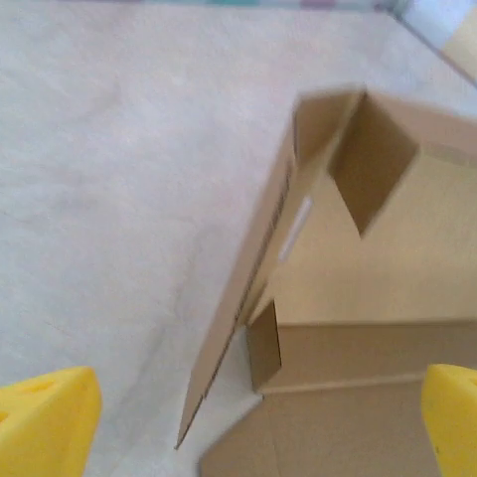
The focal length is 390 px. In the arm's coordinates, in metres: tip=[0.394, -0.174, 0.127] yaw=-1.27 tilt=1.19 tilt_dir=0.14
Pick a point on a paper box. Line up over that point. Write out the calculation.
Paper box: at (393, 298)
Spot straight below the gripper: (170, 469)
Offset right in the image ≈ 0.117 m
Offset up in the image ≈ 0.094 m
Image right, in the arm's axes = (cos(yaw), sin(yaw)) = (cos(-1.27), sin(-1.27)) = (0.296, -0.955)
Image up, in the arm's axes = (-sin(yaw), cos(yaw)) = (0.955, 0.296)
Move = offset right * image right + offset up * image up = 0.117 * (0.296, -0.955) + 0.094 * (0.955, 0.296) = (0.124, -0.084) m
Target = tip + move = (0.394, -0.174) + (0.124, -0.084) = (0.518, -0.258) m
Distance to move = sqrt(0.124^2 + (-0.084)^2) = 0.150 m
Lined up before moving (within 0.02 m)? 0.150 >= 0.02, so no
